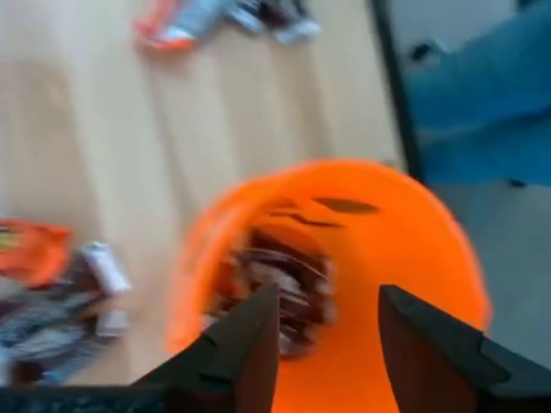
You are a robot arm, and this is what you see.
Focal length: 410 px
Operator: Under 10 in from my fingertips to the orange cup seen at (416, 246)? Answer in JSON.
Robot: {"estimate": true}
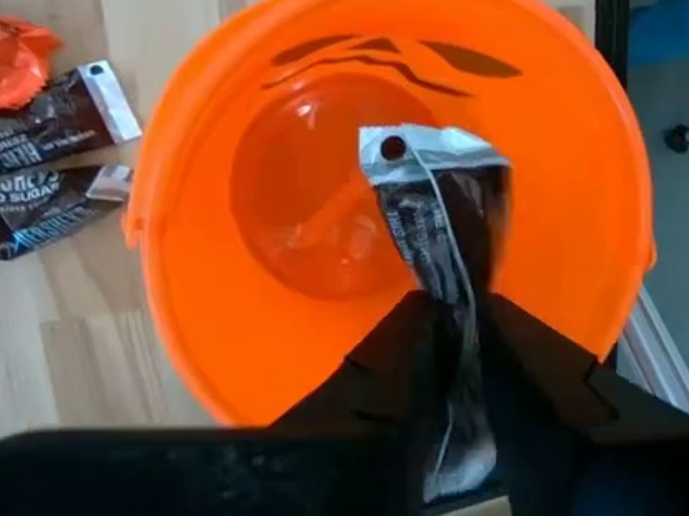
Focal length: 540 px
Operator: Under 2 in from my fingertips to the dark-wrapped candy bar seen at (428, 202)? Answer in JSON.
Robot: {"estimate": true}
